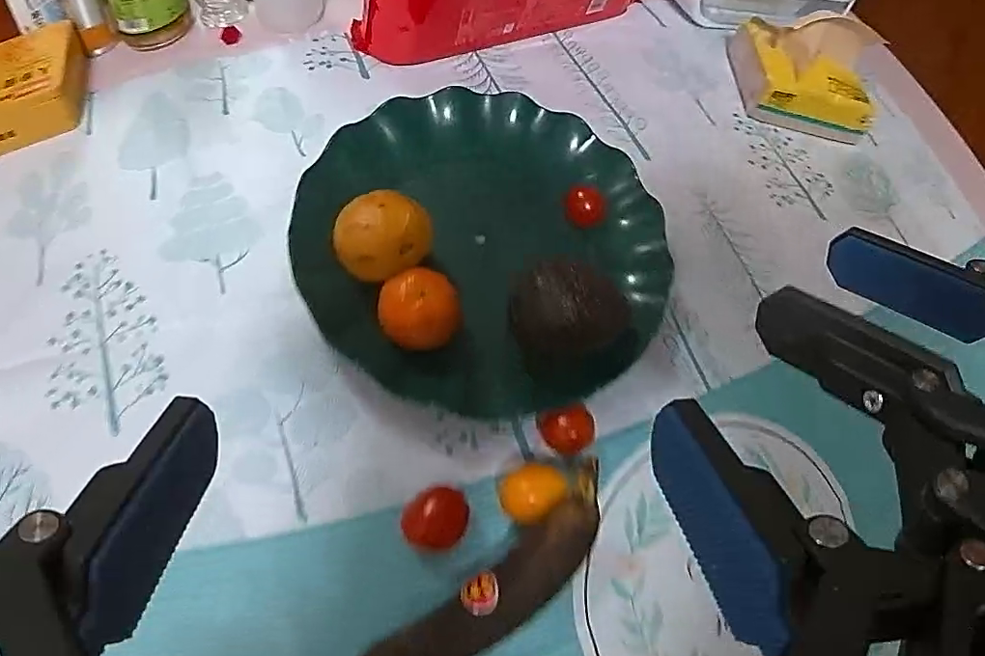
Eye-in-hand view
Operator: So between the avocado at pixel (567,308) and the dark green plate at pixel (492,169), which one is the smaller item in reality?
Robot: avocado
Operator: Find the yellow box at pixel (14,95) in the image. Is the dark green plate at pixel (492,169) to the right or left of it?
Robot: right
Operator: To get to the yellow box at pixel (14,95), what vertical direction in the photo does the avocado need to move in?
Robot: up
Operator: If the avocado stays put, which way does the yellow box at pixel (14,95) go to reach it, right or left?
Robot: right
Operator: Direction in the image for moving the avocado to the dark green plate at pixel (492,169)? Answer up or down.
Robot: up
